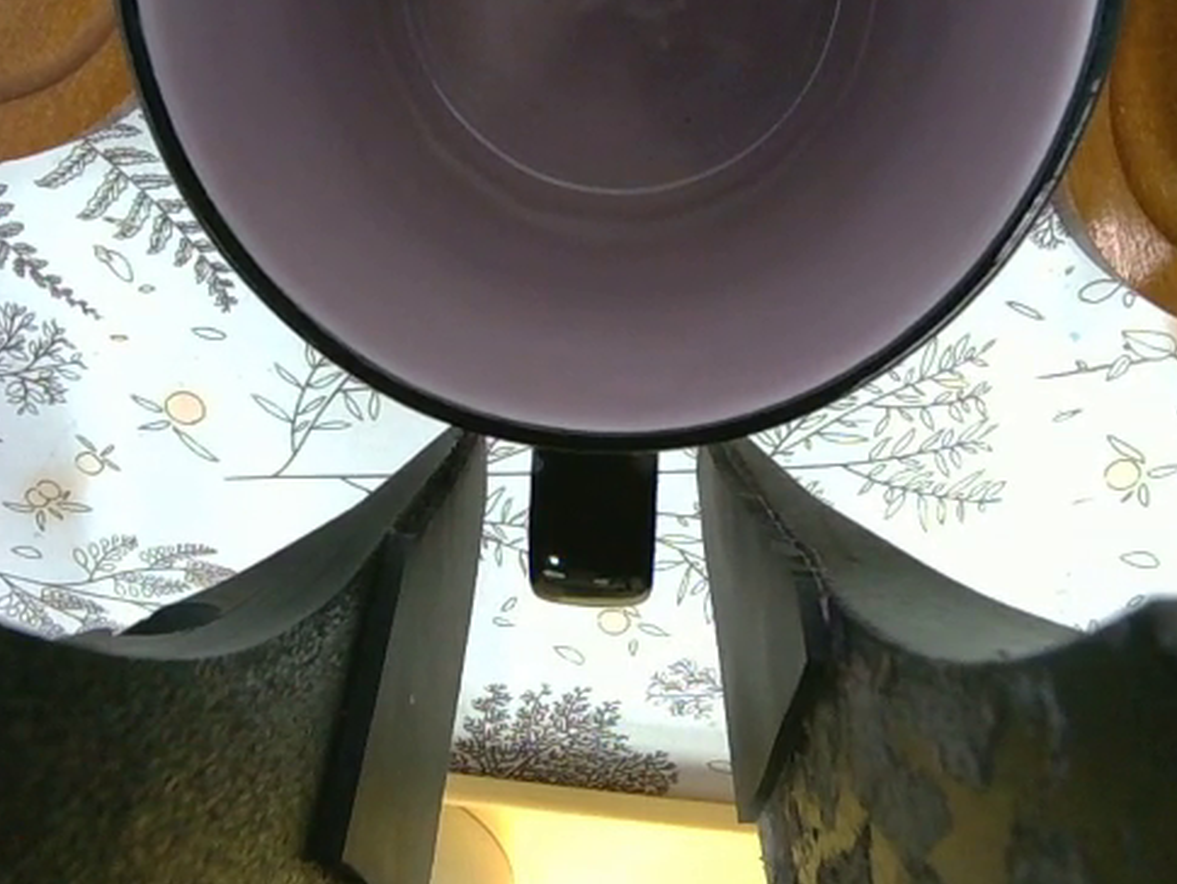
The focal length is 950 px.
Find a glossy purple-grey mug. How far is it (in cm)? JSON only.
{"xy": [617, 83], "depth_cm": 16.0}
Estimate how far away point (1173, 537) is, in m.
0.210
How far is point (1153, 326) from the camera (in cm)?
19.2
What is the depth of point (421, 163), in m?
0.136
